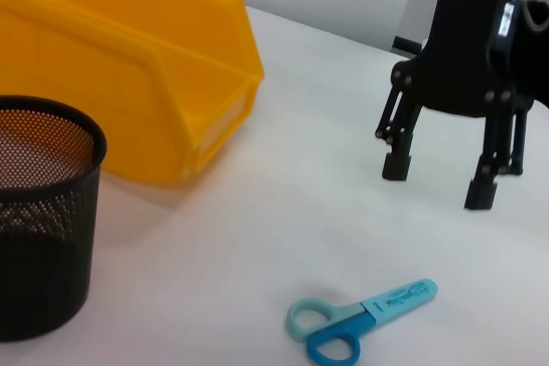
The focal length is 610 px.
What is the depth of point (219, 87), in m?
0.528
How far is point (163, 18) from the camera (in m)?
0.517
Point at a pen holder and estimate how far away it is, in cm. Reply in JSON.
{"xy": [41, 212], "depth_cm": 28.7}
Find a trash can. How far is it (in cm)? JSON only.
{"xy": [150, 81], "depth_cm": 39.7}
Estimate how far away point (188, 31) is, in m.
0.517
